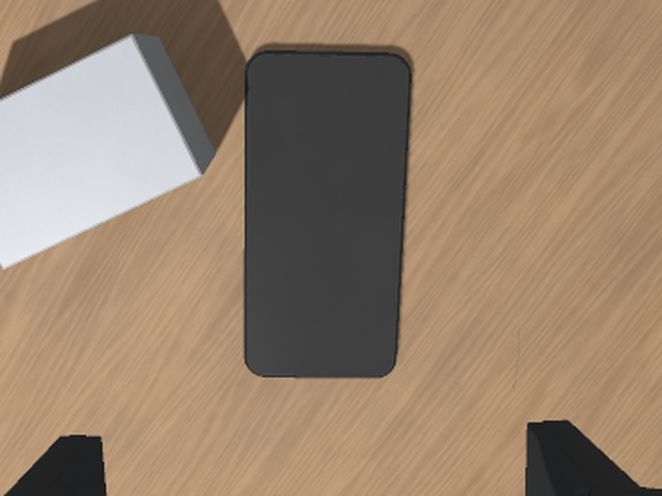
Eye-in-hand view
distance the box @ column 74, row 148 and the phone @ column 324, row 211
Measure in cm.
11.7
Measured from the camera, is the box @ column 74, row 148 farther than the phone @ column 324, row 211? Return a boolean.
false
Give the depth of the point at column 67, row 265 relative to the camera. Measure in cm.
39.5
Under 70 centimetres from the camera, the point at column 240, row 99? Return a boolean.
true
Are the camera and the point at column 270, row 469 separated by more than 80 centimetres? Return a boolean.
false
